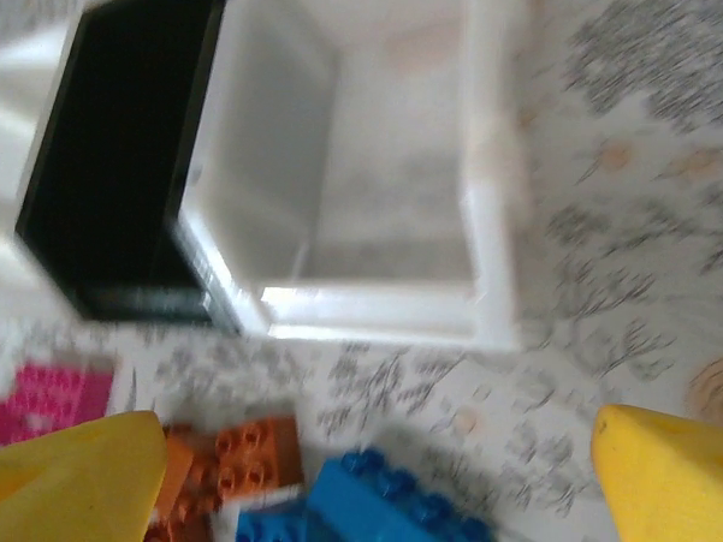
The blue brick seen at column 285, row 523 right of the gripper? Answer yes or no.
no
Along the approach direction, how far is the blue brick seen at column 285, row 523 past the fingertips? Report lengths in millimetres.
43
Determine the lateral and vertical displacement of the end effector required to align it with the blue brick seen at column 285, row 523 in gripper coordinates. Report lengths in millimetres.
left 33, down 89
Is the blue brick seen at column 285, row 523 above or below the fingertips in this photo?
below
